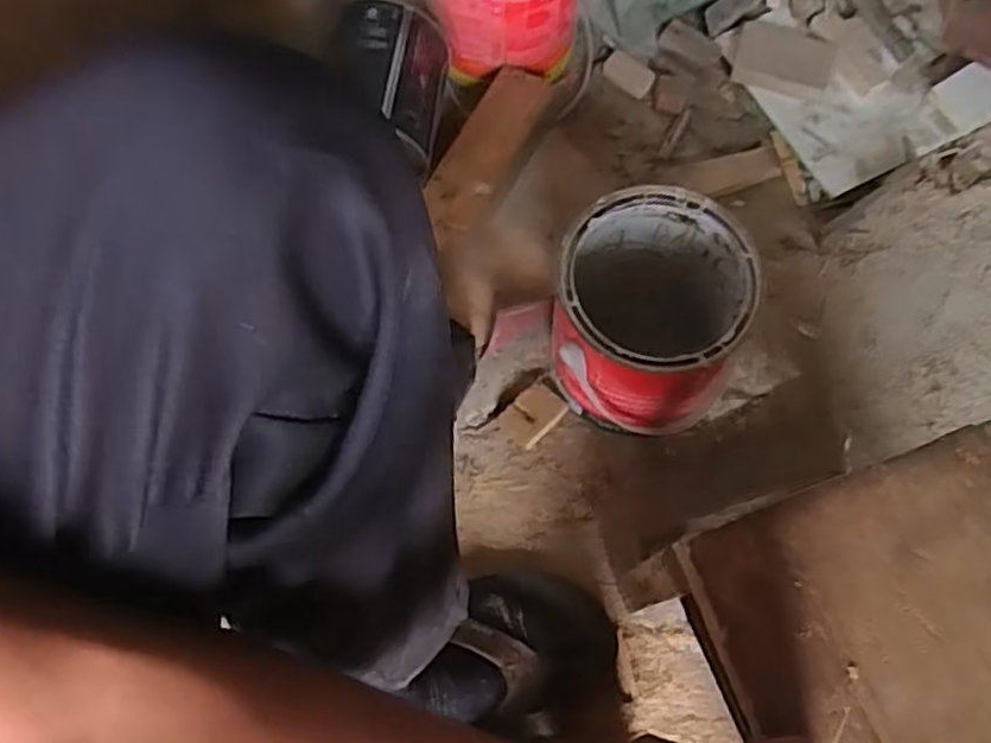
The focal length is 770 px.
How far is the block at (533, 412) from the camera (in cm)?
68.3
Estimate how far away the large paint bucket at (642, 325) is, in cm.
63.6
